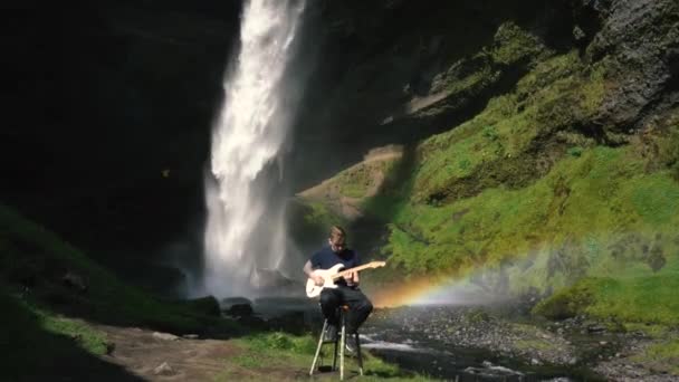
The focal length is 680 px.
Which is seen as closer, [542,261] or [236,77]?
[542,261]

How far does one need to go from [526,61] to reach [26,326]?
117 feet

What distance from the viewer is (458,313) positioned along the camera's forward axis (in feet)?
80.9

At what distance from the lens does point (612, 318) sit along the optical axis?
2028cm

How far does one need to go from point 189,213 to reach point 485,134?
2030 cm

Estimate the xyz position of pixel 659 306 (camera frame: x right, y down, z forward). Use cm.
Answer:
(941, 340, 2011)

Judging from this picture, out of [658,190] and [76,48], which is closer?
[658,190]

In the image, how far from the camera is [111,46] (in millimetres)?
49469

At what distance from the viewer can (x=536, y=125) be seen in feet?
119

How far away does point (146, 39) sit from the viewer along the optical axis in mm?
50094

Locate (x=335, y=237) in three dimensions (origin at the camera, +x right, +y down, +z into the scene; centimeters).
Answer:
(-5, 62, 920)

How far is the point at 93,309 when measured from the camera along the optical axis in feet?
42.5

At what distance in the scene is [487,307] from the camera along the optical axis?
1006 inches

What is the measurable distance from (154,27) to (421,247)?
2795cm

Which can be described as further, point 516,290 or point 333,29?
point 333,29

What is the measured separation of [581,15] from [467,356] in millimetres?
24529

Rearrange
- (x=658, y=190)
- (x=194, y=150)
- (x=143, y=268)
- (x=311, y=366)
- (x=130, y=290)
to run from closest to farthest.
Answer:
(x=311, y=366), (x=130, y=290), (x=658, y=190), (x=143, y=268), (x=194, y=150)

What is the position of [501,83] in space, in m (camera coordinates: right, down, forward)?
(9.99, -6.63, 42.03)

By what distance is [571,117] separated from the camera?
34.2 metres

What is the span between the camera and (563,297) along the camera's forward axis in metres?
22.6

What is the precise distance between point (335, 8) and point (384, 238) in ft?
60.0

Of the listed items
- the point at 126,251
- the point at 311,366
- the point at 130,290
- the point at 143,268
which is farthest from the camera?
the point at 126,251

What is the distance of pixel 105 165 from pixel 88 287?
3799cm
